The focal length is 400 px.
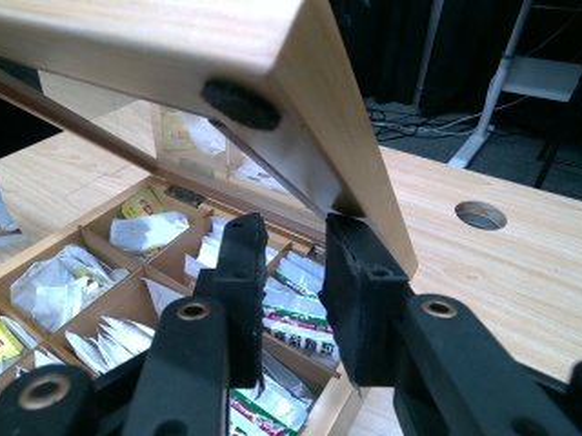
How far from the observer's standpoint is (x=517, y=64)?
189.3 centimetres

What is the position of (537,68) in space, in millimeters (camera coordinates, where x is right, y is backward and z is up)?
(1103, -1852, 675)

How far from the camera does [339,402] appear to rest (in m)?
0.184

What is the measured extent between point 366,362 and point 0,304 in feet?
0.791

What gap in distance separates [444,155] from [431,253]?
174.4 centimetres

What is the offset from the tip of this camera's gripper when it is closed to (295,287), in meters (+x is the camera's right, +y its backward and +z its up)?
(0.002, -0.134, -0.037)

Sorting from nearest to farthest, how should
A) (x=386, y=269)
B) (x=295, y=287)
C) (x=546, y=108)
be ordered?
1. (x=386, y=269)
2. (x=295, y=287)
3. (x=546, y=108)

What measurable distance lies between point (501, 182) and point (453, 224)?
0.375ft

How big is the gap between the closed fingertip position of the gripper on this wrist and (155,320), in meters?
0.190

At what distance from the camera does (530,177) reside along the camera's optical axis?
178.7 cm

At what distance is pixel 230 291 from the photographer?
0.243 ft

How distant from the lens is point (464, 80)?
2.264m

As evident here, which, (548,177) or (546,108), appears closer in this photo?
(548,177)

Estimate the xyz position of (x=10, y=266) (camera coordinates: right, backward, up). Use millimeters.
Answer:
(-183, -243, -31)

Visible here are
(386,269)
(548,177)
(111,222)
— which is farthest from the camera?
(548,177)

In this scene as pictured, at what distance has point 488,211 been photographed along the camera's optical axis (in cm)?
43.5

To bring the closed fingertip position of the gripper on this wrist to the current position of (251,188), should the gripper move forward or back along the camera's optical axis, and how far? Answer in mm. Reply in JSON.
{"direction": "forward", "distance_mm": 164}

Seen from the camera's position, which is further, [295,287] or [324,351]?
[295,287]

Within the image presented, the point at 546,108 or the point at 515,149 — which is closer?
the point at 515,149

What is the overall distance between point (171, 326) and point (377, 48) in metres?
2.466

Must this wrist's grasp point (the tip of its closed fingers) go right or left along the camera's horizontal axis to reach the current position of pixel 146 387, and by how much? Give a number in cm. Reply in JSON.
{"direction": "left", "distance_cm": 2.0}

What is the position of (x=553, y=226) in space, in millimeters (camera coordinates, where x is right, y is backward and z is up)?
(263, -415, -8)

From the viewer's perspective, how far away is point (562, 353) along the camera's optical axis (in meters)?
0.299

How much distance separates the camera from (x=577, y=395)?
0.060 metres

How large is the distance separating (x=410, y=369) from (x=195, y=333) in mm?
39

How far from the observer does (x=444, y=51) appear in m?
2.146

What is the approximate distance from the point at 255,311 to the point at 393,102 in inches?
100.56
